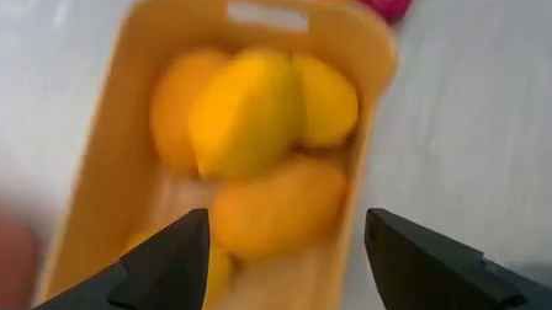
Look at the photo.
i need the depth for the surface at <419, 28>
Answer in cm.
28.3cm, roughly.
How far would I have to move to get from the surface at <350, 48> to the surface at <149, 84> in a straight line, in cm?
About 11.8cm.
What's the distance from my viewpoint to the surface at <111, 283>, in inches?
2.5in from the camera.
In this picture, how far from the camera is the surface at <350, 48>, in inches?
Maybe 8.7in.
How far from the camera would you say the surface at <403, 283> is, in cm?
Maybe 8.8cm.
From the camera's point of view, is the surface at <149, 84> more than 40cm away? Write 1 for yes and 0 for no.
0
